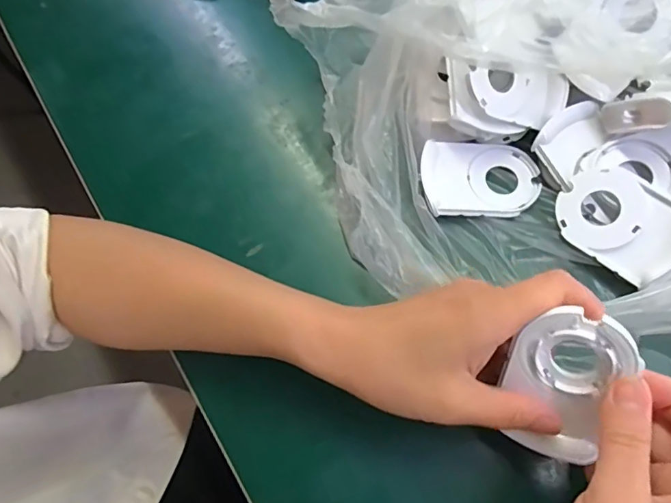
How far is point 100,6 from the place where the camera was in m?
0.457

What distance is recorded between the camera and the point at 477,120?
33.7 centimetres

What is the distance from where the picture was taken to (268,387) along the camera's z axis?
0.320 meters

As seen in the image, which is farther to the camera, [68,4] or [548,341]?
[68,4]

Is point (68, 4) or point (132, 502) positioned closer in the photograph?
point (132, 502)

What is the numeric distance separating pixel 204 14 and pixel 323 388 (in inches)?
13.70

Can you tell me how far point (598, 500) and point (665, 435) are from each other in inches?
2.20

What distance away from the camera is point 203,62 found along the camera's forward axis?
42.3cm

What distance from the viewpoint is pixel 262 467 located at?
0.986ft

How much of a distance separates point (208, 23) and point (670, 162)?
385 millimetres

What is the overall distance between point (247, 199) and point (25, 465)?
0.219 meters

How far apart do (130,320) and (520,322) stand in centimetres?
21.0

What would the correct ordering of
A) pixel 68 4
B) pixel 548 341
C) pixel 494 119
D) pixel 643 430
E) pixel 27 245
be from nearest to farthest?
pixel 643 430, pixel 548 341, pixel 27 245, pixel 494 119, pixel 68 4

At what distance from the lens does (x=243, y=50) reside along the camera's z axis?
1.405ft

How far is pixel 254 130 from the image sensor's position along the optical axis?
392 mm

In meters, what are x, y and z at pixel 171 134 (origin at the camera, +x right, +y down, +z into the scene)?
(-0.127, -0.091, 0.392)

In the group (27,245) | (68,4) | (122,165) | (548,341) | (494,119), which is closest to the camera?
(548,341)

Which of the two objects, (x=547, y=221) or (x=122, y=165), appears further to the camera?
(x=122, y=165)

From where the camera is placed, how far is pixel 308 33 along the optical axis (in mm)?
389

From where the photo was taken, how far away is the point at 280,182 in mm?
374

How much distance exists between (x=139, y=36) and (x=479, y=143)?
0.986 ft

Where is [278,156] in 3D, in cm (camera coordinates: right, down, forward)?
(-4.3, -7.2, 38.2)

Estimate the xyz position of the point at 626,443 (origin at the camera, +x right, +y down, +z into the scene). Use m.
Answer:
(0.122, 0.081, 0.205)
